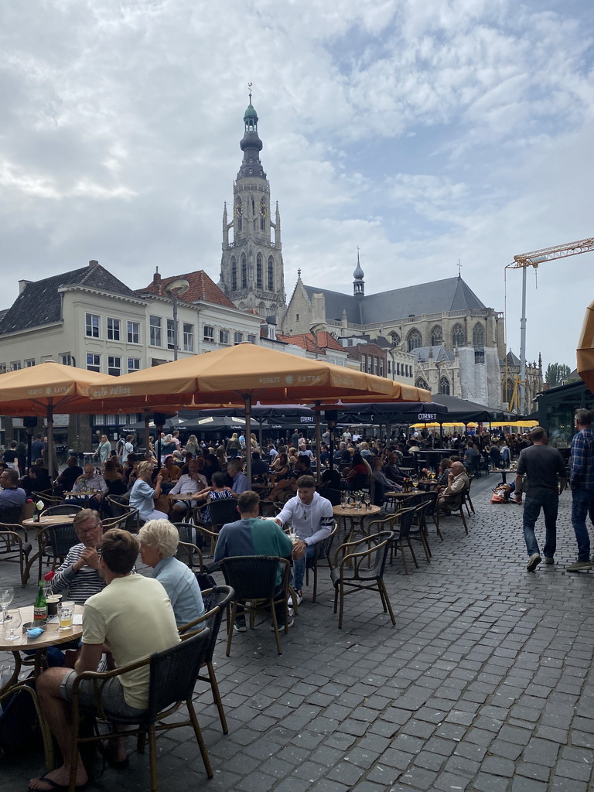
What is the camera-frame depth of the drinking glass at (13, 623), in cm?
330.9
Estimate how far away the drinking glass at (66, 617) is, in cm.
341.8
